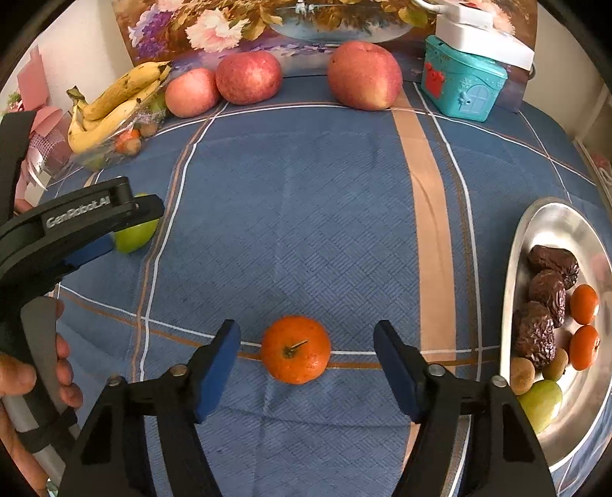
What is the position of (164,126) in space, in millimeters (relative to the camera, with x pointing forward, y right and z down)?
(225, -181, -176)

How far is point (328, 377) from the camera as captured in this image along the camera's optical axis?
4.68 inches

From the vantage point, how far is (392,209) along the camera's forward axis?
144 mm

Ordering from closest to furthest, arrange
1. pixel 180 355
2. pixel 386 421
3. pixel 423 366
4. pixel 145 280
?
1. pixel 423 366
2. pixel 386 421
3. pixel 180 355
4. pixel 145 280

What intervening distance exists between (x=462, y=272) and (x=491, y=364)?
6.6 cm

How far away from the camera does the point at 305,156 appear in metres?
0.168

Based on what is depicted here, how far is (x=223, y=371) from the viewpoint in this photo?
83 mm

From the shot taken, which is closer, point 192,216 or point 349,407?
point 349,407

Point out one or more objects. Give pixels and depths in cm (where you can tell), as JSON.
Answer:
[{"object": "orange", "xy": [295, 349], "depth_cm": 10.2}, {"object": "worktop", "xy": [306, 213], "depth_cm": 15.1}, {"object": "toy house", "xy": [461, 78]}, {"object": "checked tablecloth", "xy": [306, 190], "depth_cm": 15.7}]

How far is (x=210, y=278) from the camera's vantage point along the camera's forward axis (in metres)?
0.147

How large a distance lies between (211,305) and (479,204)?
20.2cm

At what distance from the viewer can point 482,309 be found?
11.7 centimetres

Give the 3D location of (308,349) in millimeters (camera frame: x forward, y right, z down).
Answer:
(102, 2, 40)

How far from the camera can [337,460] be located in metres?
0.100

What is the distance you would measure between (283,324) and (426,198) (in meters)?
0.124

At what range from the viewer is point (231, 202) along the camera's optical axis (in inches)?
6.43

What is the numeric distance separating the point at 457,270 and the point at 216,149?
0.217 meters

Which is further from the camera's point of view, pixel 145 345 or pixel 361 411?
pixel 145 345
